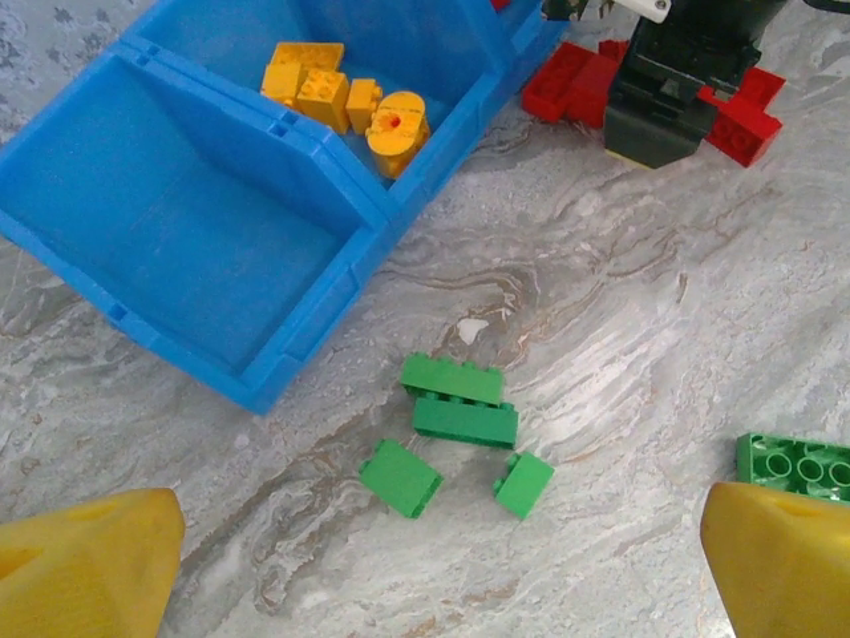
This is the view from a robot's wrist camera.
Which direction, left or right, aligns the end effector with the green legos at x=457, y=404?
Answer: Right.
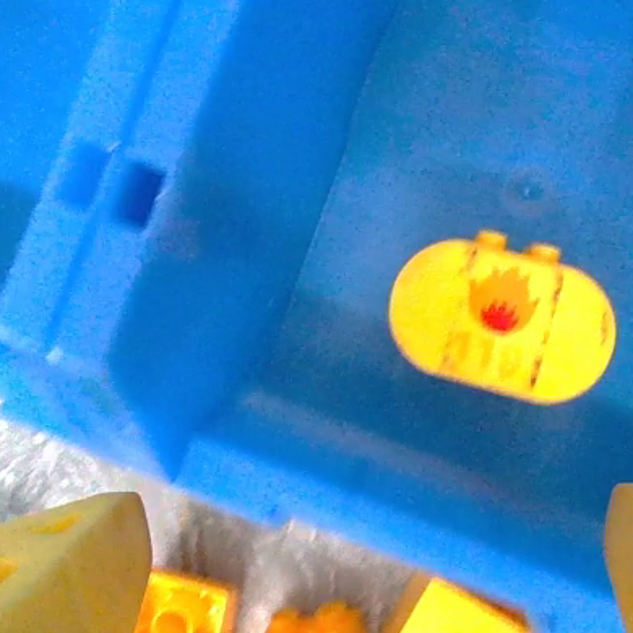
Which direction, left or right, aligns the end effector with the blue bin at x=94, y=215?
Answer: Left.
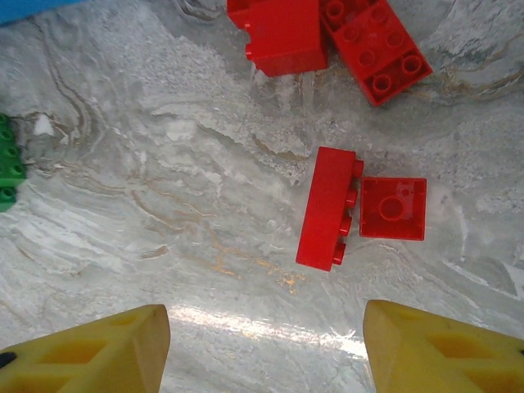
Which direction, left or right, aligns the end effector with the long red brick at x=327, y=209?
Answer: Right.
